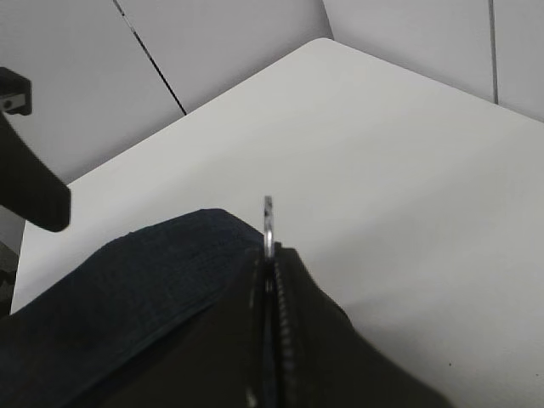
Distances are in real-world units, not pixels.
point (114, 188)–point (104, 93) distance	167 millimeters
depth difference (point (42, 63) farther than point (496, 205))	285 millimeters
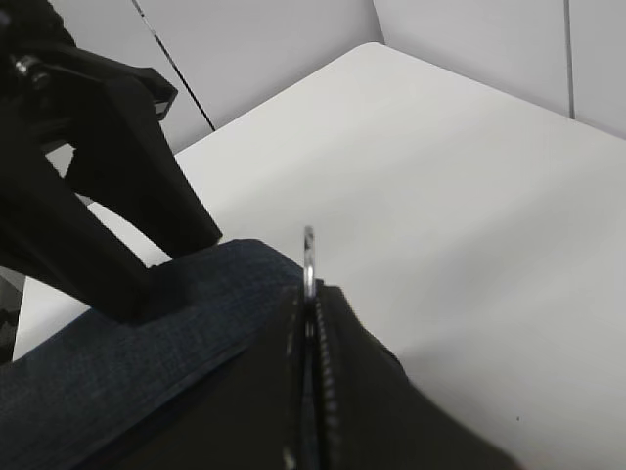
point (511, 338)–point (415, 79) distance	449 millimeters
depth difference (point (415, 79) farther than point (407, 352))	327 millimeters
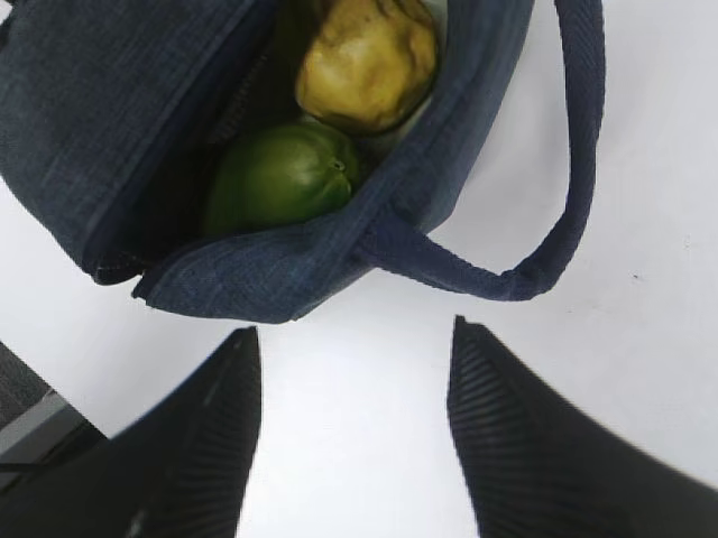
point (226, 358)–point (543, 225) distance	269 millimeters
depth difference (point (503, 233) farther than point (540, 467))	260 millimeters
